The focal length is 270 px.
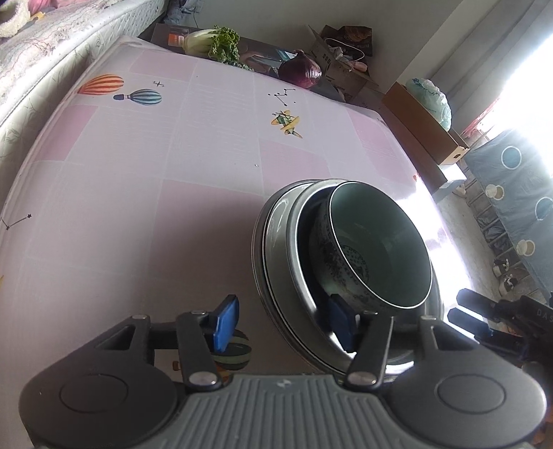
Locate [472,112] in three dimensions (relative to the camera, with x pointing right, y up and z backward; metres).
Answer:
(1.106, 0.658, -1.130)

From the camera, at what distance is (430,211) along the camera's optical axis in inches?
17.25

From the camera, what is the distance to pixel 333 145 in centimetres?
40.6

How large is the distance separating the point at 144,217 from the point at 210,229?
2.30 inches

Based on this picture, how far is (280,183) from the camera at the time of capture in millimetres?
299

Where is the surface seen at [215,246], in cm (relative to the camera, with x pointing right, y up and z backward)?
(-5.0, -1.8, -21.9)

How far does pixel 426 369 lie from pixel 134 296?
17.8cm

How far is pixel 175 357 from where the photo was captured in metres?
0.156

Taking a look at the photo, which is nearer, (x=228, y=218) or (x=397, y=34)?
(x=228, y=218)

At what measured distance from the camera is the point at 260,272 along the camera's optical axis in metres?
0.154

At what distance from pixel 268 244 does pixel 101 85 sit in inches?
12.89

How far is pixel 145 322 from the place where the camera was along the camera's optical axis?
3.30 inches

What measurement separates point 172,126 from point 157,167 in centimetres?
7.0

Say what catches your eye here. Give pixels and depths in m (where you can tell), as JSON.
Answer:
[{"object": "pink table", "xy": [144, 193], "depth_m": 0.216}, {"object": "leafy vegetable", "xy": [215, 42], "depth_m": 0.455}, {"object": "red cabbage", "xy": [300, 68], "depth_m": 0.553}, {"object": "ceramic bowl", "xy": [381, 250], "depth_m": 0.219}, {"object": "metal bowl", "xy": [302, 245]}, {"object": "mattress", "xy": [46, 45]}]

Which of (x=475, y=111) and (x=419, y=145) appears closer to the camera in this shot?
(x=419, y=145)

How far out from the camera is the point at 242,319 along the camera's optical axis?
19.3cm

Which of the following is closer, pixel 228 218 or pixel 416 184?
pixel 228 218

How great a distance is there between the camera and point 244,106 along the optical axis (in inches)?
14.29
